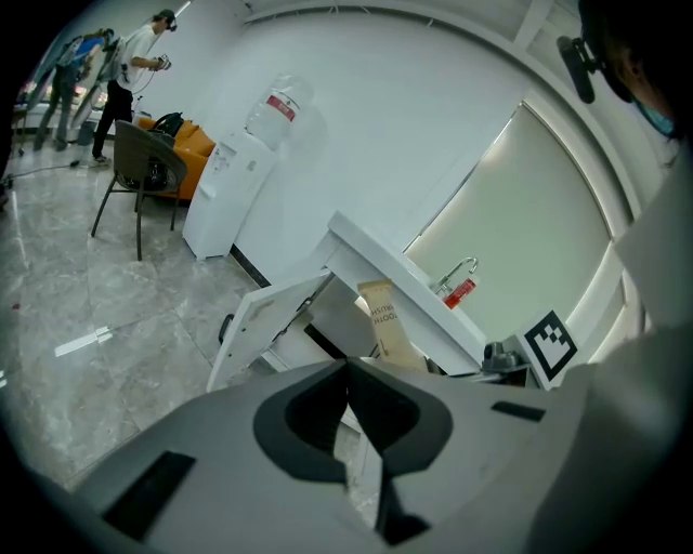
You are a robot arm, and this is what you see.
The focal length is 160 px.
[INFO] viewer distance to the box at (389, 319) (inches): 7
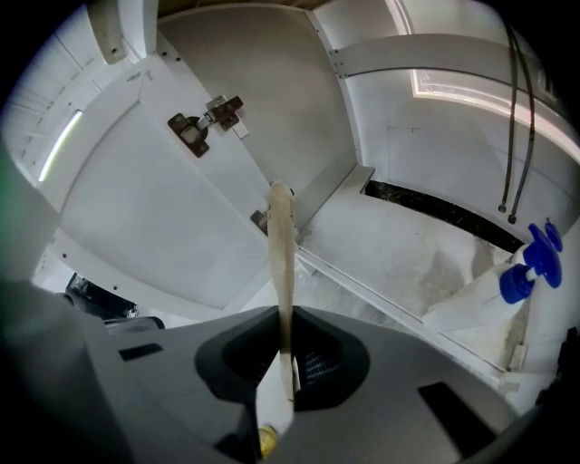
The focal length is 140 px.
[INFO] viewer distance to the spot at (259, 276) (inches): 12
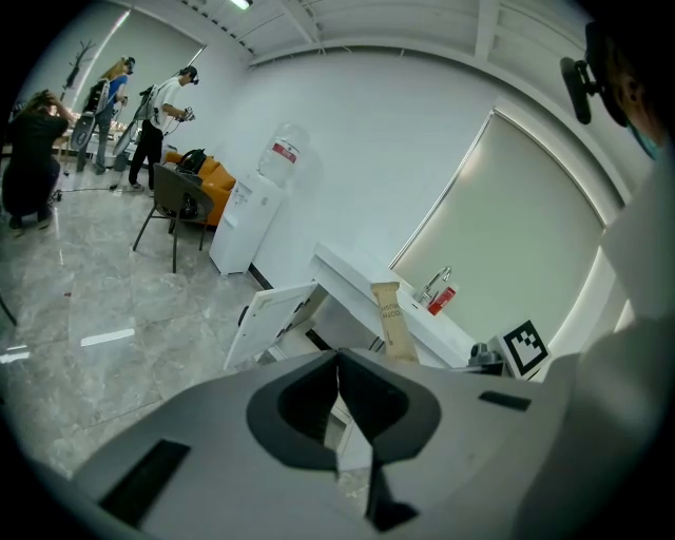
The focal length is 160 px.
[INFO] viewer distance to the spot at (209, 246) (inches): 54
